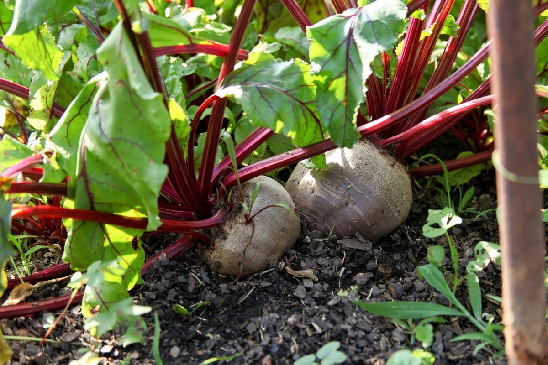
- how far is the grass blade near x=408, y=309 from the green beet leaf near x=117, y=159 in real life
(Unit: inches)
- Roughly 8.5 inches
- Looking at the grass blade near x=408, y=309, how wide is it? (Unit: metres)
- Roughly 0.012 metres
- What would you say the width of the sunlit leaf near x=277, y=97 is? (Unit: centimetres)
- Roughly 5.7 centimetres
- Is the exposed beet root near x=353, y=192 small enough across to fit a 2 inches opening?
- No
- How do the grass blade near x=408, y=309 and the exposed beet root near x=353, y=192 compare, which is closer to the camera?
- The grass blade
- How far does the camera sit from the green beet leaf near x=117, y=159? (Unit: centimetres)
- Roughly 46.9 centimetres
